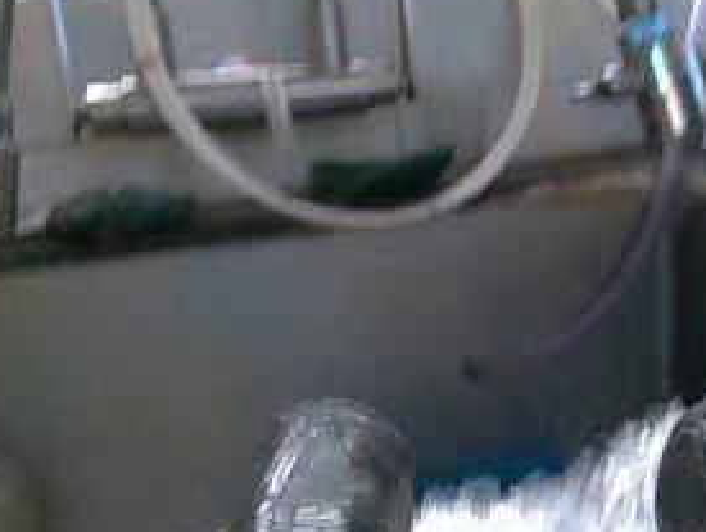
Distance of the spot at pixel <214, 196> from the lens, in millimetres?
In this image, the depth of the spot at pixel <214, 196> is roughly 607 mm.
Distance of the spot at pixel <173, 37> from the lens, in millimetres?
In this image, the depth of the spot at pixel <173, 37> is roughly 613 mm.
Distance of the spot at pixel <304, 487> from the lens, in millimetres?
In this image, the depth of the spot at pixel <304, 487> is roughly 80 mm.
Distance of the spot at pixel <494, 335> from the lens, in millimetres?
In this image, the depth of the spot at pixel <494, 335> is roughly 620 mm.
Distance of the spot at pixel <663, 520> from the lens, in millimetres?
In this image, the depth of the spot at pixel <663, 520> is roughly 103 mm.
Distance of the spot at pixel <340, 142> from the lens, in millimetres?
In this image, the depth of the spot at pixel <340, 142> is roughly 622 mm.
